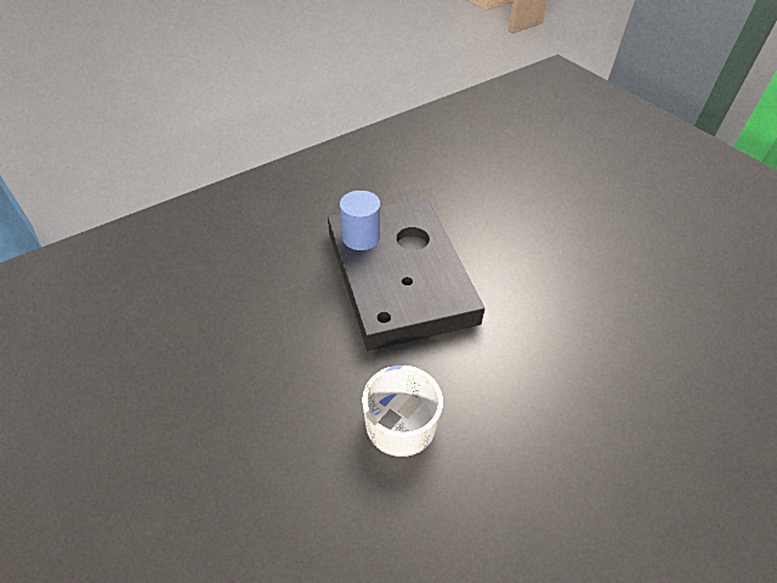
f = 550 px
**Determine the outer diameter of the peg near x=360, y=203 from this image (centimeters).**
3.5

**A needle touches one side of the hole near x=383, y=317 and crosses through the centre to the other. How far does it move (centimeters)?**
1.2

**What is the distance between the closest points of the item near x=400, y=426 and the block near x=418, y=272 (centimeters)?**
4.1

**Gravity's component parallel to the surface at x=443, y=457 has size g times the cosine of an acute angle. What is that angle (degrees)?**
90

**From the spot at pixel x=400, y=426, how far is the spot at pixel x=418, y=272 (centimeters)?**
13.8

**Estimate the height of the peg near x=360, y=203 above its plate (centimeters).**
4.0

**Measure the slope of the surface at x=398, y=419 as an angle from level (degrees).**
0

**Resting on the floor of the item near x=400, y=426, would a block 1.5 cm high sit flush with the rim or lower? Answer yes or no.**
yes

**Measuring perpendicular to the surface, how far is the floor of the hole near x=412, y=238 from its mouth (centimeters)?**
1.1

